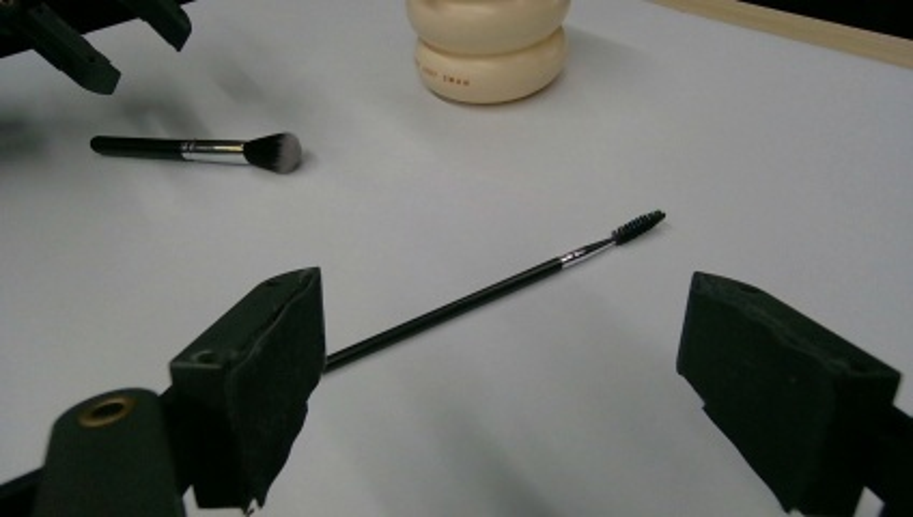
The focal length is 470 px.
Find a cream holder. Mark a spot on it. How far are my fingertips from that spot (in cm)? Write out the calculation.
Where the fingertips would meet: pixel (492, 294), depth ≈ 11.2 cm
Cream holder: pixel (492, 42), depth ≈ 26.4 cm
Forward = object depth - fingertip depth = 26.4 - 11.2 = 15.2 cm
Right of the fingertips ≈ 1.2 cm
Down from the fingertips ≈ -13.2 cm
Straight-line distance = √(forward² + right² + down²) = √(15.2² + 1.2² + (-13.2)²) = 20.2 cm
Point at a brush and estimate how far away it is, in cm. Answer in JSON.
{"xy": [270, 154], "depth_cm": 26.7}
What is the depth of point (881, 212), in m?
0.210
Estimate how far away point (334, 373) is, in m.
0.184
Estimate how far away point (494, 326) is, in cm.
19.1
